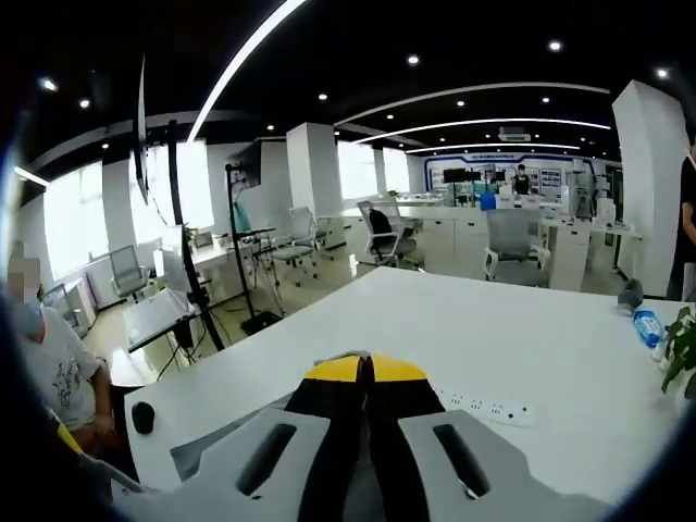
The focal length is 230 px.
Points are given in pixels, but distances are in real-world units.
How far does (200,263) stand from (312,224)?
5.997ft

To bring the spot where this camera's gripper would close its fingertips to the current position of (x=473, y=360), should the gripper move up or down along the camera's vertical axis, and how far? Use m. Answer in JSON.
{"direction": "down", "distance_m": 0.191}

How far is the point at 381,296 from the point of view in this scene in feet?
2.70

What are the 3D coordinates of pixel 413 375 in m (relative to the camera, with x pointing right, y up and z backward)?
(0.023, -0.052, -0.086)

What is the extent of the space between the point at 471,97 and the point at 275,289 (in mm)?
4591

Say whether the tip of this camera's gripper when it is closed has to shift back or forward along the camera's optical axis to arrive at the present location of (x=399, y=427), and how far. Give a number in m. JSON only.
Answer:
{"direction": "back", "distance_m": 0.075}

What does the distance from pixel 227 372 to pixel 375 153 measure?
5826 mm

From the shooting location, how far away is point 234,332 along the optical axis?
1902 mm

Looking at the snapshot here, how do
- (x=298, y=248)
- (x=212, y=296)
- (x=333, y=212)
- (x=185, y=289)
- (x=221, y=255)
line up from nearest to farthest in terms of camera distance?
1. (x=185, y=289)
2. (x=221, y=255)
3. (x=212, y=296)
4. (x=298, y=248)
5. (x=333, y=212)

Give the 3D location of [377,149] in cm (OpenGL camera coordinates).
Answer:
(46.3, 267.2, -548.8)

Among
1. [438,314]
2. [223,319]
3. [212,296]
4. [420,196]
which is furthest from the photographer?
[420,196]

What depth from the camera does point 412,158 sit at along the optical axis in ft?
17.93

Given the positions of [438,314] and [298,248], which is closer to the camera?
[438,314]

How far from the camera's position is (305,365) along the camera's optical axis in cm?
49.1

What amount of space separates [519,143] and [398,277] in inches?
243.18

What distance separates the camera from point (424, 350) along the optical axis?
50.9 centimetres

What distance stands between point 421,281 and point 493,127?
19.549ft

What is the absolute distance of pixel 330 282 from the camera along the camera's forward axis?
293.5 cm

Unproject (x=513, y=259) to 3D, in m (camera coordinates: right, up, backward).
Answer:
(1.503, -0.061, -1.881)

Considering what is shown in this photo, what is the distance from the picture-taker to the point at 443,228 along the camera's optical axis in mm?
2562

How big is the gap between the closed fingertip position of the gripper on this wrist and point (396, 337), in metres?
0.49

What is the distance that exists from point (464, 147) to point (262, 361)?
6.40 meters

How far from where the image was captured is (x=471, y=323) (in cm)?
57.9

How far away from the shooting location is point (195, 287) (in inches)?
25.44

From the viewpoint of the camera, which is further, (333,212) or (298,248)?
(333,212)

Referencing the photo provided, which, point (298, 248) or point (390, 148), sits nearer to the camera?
point (298, 248)

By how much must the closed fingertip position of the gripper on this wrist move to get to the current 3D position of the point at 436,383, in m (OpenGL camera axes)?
(0.146, -0.213, -0.271)
